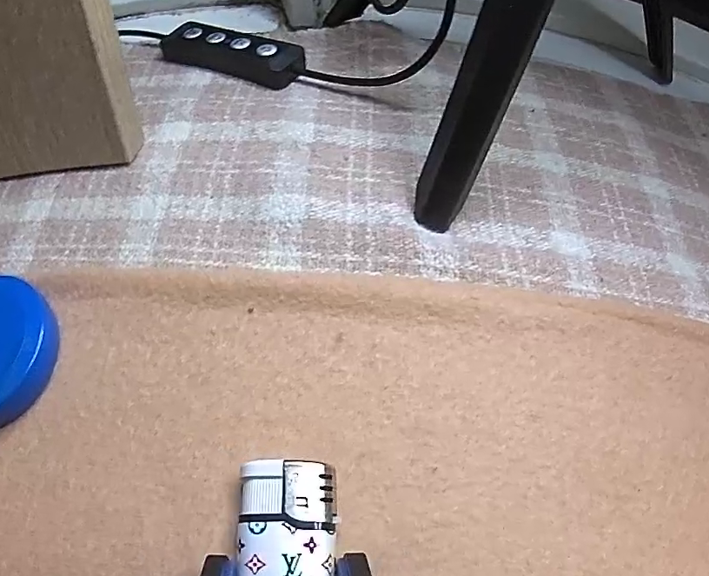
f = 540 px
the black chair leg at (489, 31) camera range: 15 cm
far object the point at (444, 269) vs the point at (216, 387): The point at (444, 269)
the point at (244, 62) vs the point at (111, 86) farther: The point at (244, 62)
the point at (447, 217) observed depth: 17 cm
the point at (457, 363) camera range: 15 cm
